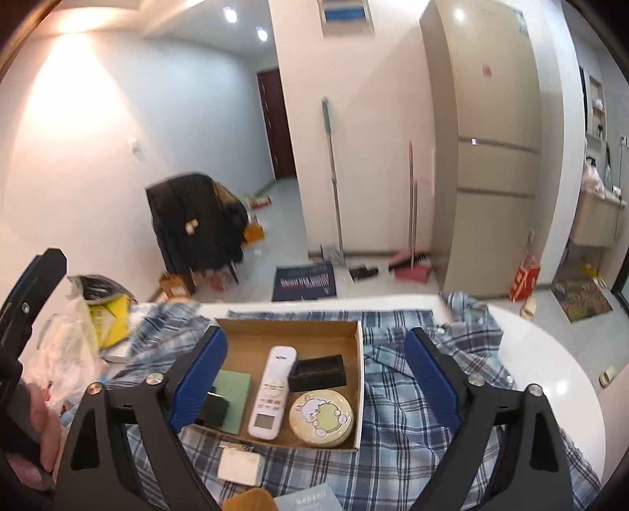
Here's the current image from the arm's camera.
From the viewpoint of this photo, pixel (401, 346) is 0.3m away.
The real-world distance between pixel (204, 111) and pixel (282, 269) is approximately 2.1m.
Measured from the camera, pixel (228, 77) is 2.6m away.
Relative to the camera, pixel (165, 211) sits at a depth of 1.3m.
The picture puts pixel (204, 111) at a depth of 2.2m.
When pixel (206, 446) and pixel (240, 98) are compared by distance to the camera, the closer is pixel (206, 446).
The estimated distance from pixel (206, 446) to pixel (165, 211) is 1.4m.
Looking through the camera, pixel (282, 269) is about 1.9m away.
